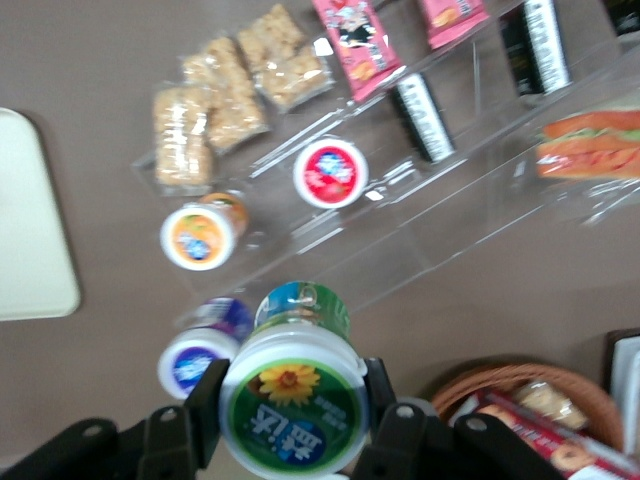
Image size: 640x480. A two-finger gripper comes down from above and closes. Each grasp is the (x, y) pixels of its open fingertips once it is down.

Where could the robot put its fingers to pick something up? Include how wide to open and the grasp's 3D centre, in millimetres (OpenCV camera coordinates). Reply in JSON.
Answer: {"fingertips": [[178, 196], [237, 262]], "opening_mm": 77, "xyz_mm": [-104, -9, 346]}

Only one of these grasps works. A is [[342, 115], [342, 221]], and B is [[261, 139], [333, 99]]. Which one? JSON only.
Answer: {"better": "A", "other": "misses"}

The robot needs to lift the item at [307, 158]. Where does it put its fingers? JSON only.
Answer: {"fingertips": [[286, 177], [374, 163]]}

